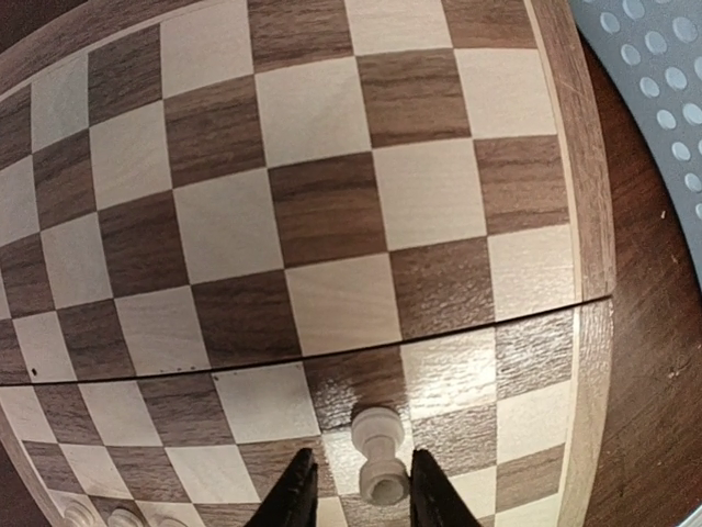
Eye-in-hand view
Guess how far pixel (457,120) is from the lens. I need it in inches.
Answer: ~4.0 in
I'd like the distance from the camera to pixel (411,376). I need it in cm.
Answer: ~11.4 cm
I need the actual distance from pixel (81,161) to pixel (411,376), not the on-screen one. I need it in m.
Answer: ~0.133 m
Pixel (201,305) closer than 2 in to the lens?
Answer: no
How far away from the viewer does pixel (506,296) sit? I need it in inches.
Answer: ~4.4 in
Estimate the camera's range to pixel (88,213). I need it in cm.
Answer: ~10.0 cm
